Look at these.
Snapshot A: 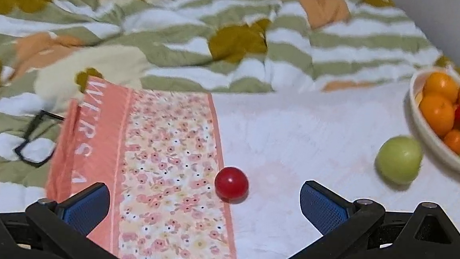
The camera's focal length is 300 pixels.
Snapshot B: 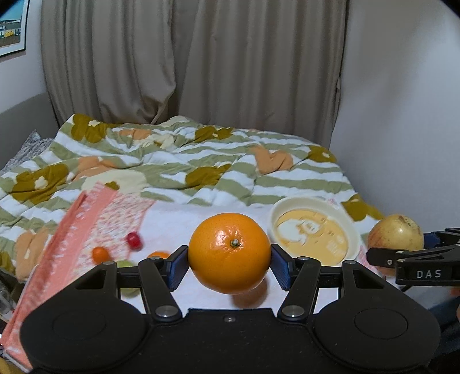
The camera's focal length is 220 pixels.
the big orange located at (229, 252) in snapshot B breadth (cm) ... 5
